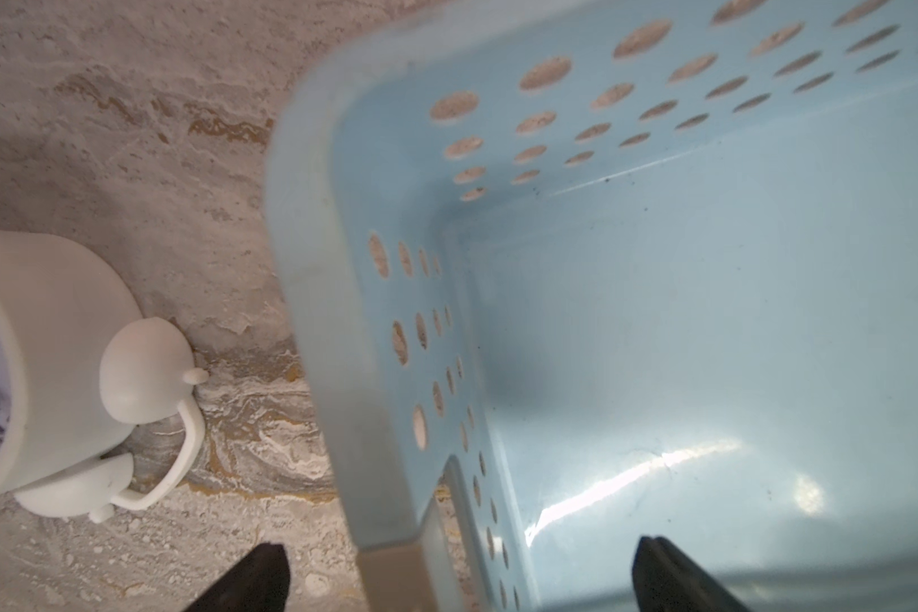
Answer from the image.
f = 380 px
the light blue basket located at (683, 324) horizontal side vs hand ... Right
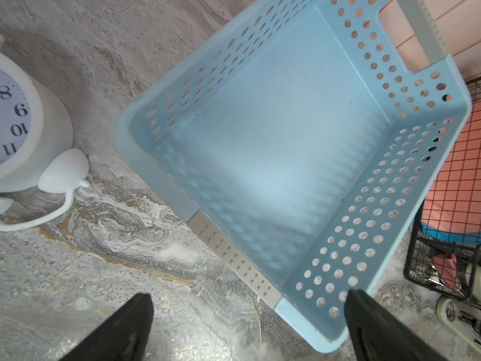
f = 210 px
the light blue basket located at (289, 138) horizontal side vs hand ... Right
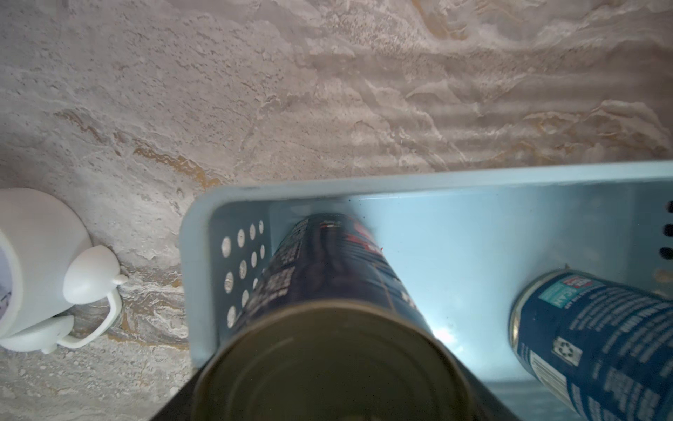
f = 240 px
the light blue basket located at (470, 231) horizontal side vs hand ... Right
